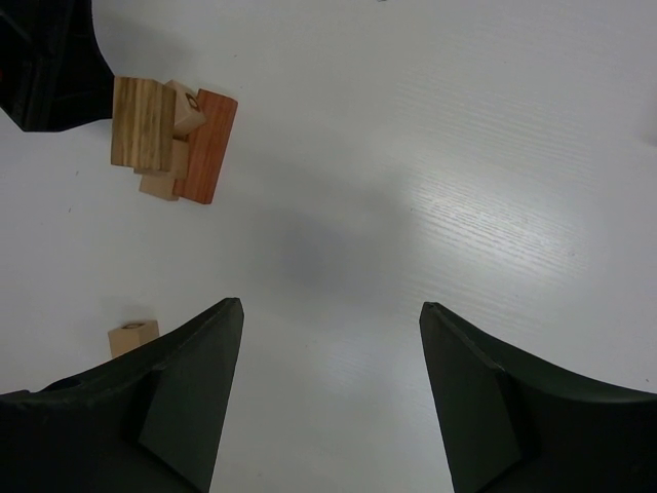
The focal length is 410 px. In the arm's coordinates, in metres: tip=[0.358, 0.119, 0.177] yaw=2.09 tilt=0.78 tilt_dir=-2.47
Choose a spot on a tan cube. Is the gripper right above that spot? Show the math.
Tan cube: at (126, 338)
Spot straight below the gripper: (364, 256)
Offset right in the image ≈ -0.202 m
Offset up in the image ≈ -0.069 m
Image right, in the arm's axes = (cos(yaw), sin(yaw)) = (cos(2.09), sin(2.09)) = (-0.496, 0.868)
Image up, in the arm's axes = (-sin(yaw), cos(yaw)) = (-0.868, -0.496)
Move = offset right * image right + offset up * image up = -0.202 * (-0.496, 0.868) + (-0.069) * (-0.868, -0.496) = (0.160, -0.141) m
Goal = tip + move = (0.358, 0.119) + (0.160, -0.141) = (0.518, -0.022) m
Length of the move = sqrt(0.160^2 + (-0.141)^2) = 0.213 m
Lined up (within 0.02 m)? 0.213 >= 0.02, so no
